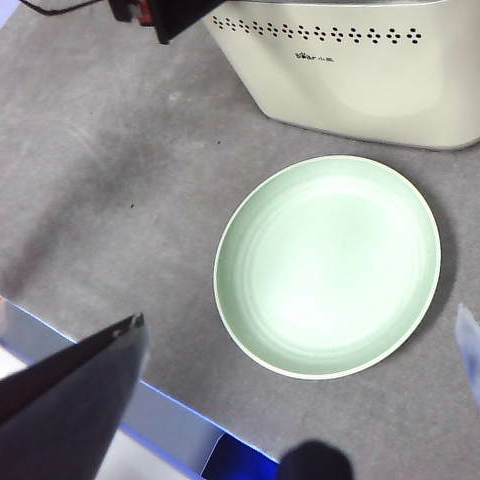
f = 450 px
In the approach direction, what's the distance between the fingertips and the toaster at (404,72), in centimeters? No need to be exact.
Approximately 22 centimeters.
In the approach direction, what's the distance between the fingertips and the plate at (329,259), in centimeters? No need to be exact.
Approximately 25 centimeters.
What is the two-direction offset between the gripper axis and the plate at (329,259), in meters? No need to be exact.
Right 0.02 meters; down 0.09 meters.
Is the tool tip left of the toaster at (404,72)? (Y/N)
Y.
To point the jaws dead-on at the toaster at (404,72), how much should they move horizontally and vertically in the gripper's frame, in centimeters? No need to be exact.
Right 7 centimeters; up 7 centimeters.
